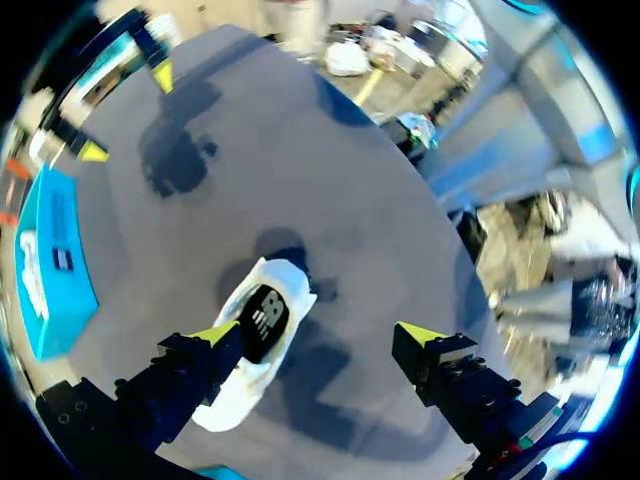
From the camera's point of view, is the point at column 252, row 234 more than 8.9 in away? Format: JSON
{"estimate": true}
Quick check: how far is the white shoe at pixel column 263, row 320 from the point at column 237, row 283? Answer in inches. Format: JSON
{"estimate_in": 2.8}
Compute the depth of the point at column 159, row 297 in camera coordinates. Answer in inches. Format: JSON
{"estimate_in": 9.9}
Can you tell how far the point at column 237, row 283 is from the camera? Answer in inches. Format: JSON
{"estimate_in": 10.8}
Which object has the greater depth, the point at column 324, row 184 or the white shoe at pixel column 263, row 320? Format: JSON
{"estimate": "point at column 324, row 184"}
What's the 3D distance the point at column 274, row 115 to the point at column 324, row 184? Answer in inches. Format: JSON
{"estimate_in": 6.4}
